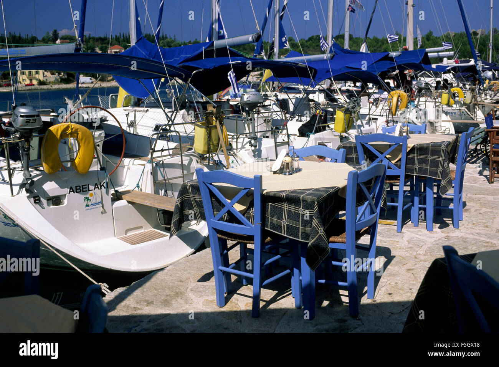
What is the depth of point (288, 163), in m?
3.77
